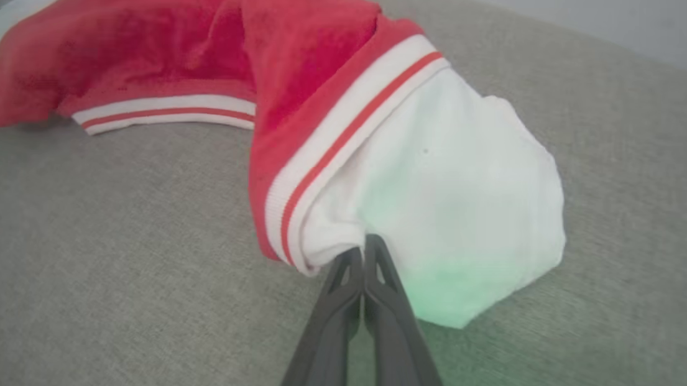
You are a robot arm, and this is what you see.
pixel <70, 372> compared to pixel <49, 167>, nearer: pixel <70, 372>
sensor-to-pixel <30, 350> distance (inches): 6
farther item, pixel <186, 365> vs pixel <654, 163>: pixel <654, 163>
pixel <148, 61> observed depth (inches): 7
